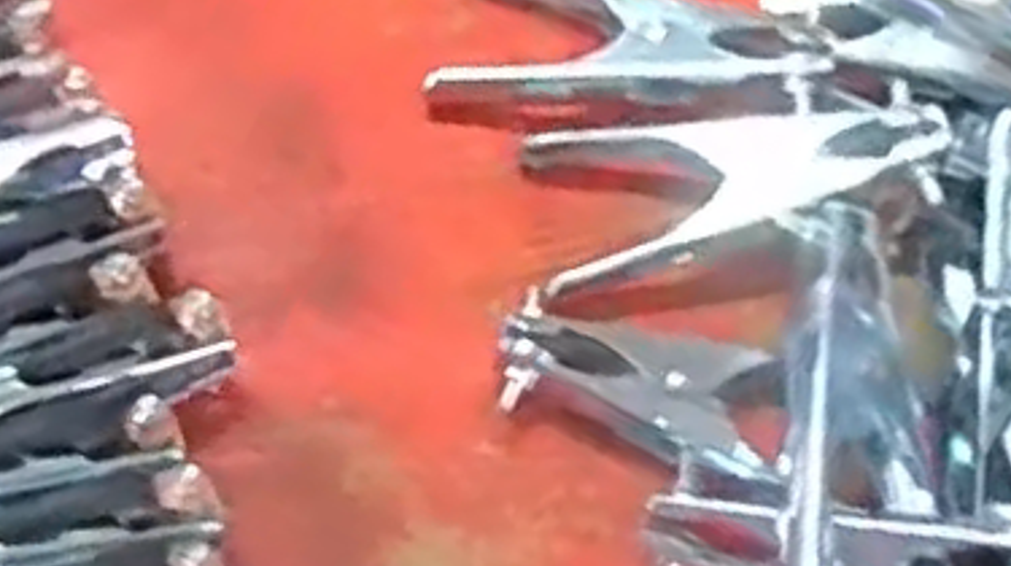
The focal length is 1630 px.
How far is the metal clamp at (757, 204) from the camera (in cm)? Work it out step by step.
Endpoints: (530, 169), (951, 133)
Real span ≈ 14.0 cm
Apparent span = √((951 − 530)² + (169 − 133)²) = 423 px
Depth = focal length × real span ÷ apparent span = 1630 × 14.0 ÷ 423 = 53.9 cm
